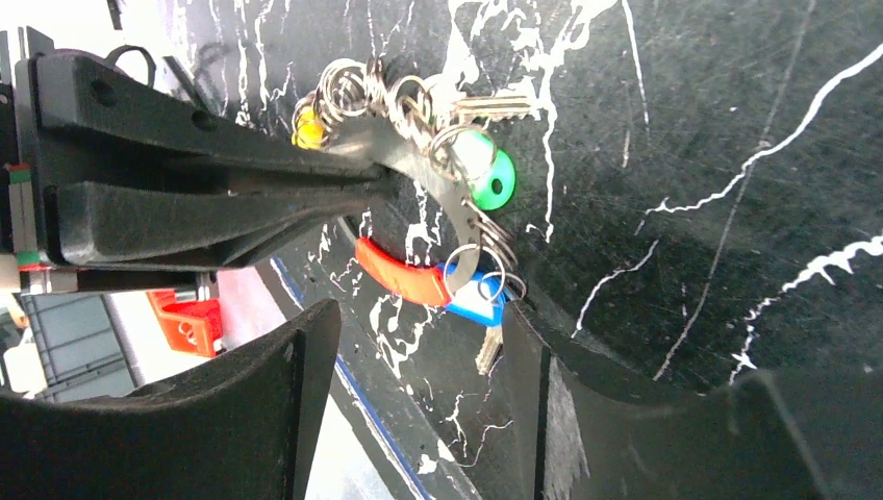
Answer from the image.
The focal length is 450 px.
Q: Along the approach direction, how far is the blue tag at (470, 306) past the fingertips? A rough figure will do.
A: 2 centimetres
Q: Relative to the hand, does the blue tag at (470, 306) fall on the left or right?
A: Right
